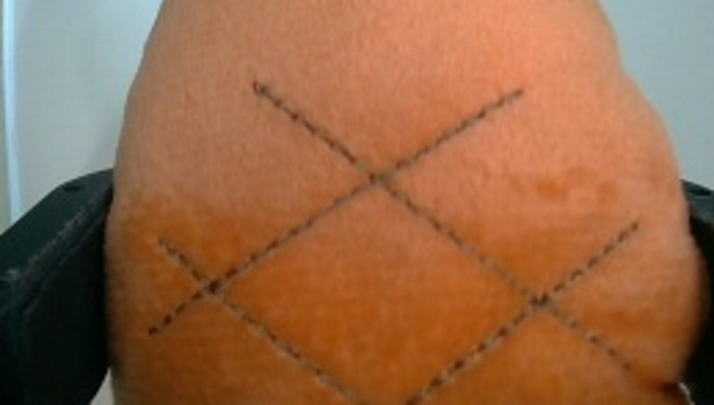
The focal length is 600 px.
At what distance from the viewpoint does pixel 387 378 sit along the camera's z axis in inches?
2.58

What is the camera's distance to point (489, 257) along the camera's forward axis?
0.065 metres

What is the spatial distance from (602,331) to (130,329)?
0.054 m

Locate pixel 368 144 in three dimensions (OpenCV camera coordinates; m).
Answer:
(0.001, -0.006, 0.065)

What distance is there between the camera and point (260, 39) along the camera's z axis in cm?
6.6

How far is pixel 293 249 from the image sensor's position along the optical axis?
6.5cm

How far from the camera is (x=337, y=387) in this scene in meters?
0.066

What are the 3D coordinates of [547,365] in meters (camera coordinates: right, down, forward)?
(0.020, 0.017, 0.066)

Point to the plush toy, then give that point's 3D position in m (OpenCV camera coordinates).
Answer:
(387, 246), at (0.003, 0.005, 0.065)

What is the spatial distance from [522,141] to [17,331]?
57mm

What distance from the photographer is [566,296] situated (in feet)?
0.217

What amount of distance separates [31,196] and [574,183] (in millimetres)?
81

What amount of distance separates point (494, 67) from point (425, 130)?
1.0 cm

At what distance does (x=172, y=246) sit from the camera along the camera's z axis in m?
0.067

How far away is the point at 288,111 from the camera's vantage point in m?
0.065
